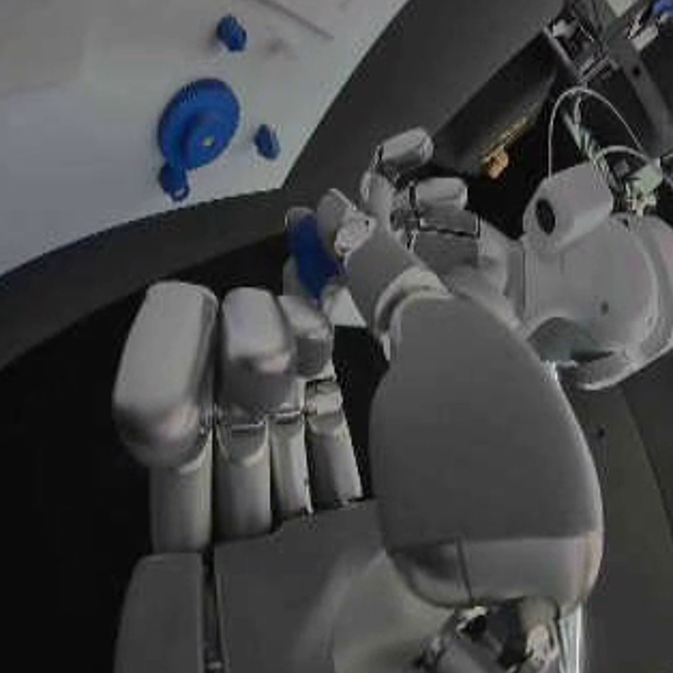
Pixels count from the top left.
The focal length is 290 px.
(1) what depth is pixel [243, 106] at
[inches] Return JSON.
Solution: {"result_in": 7.5}
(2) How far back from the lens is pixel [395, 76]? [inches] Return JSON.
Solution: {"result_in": 11.3}
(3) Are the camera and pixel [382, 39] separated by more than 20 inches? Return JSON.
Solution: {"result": false}
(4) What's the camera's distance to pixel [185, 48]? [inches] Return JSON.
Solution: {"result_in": 4.7}
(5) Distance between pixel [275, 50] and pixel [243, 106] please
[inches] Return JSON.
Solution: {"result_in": 1.7}
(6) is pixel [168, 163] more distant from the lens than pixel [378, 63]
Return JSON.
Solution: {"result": false}
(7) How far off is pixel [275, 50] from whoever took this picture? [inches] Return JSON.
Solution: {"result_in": 6.4}
